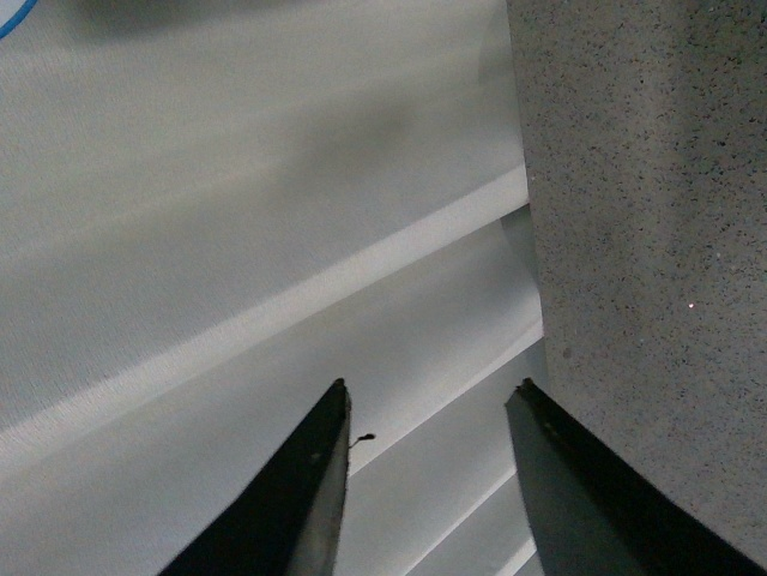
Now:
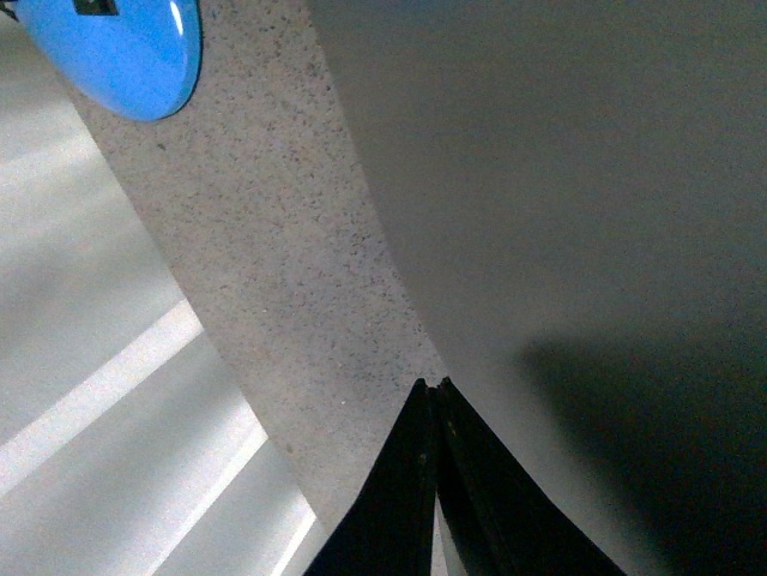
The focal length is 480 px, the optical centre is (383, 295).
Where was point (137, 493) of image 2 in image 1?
[435, 340]
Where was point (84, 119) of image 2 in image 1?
out of view
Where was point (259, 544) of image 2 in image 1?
[503, 438]
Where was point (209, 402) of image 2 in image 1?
[508, 279]
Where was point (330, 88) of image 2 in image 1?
out of view
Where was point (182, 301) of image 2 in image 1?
[520, 165]
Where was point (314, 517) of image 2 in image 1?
hidden
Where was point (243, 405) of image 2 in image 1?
[535, 294]
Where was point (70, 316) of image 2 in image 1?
[436, 147]
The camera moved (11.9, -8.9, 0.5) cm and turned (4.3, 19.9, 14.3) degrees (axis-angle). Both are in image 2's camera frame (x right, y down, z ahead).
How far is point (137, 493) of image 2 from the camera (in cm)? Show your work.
Match in image 1: (435, 340)
Lens distortion: small
Corrected for the turn = (435, 340) rotated by (-4.3, -19.9, -14.3) degrees = (282, 384)
Parallax in x = 282 - 137 = 145 px
Pixels from centre = 282 - 383 = -101 px
Depth = (focal length * move right - pixels from centre * move ahead) / parallax = (480 * 11.9 - (-101) * 0.5) / 145 = (5712 - (-50.5)) / 145 = 5762.5 / 145 = 39.7 cm
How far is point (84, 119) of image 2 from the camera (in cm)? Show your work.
Match in image 1: out of view, so can't triangulate
Estimated depth ≈ 33.4 cm
